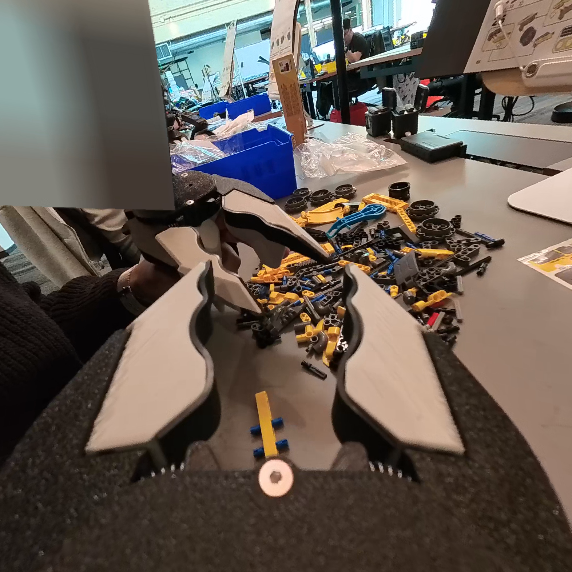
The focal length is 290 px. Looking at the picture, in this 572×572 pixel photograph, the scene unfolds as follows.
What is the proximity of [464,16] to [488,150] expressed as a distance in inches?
9.37

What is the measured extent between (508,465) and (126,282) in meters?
0.34

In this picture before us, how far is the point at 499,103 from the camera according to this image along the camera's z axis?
2.56m

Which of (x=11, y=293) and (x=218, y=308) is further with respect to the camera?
(x=218, y=308)

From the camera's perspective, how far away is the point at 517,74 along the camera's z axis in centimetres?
29.5

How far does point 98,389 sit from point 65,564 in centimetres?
3.6

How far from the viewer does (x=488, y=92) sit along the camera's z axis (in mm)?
2040

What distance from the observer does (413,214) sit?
382 millimetres

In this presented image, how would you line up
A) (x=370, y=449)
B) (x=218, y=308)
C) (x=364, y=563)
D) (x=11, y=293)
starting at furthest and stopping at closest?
(x=218, y=308)
(x=11, y=293)
(x=370, y=449)
(x=364, y=563)

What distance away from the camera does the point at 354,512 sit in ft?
0.15

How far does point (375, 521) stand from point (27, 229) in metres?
1.19

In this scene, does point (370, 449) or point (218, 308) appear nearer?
point (370, 449)

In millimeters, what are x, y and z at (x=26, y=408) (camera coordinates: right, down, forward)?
(-195, 92, 215)

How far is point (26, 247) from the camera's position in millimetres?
916

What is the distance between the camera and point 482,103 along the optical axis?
2.08m

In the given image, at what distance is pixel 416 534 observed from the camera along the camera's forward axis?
0.04m

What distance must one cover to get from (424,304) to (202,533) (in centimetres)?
24.8

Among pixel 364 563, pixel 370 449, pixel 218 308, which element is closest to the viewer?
pixel 364 563

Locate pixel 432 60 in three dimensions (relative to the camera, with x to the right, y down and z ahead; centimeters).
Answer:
(18.3, -28.2, 37.7)

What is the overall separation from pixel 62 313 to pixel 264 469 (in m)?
0.36

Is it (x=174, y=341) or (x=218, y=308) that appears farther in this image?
(x=218, y=308)

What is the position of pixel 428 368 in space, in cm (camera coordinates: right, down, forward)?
(3.8, 2.2, 7.9)

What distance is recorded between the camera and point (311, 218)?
1.468ft
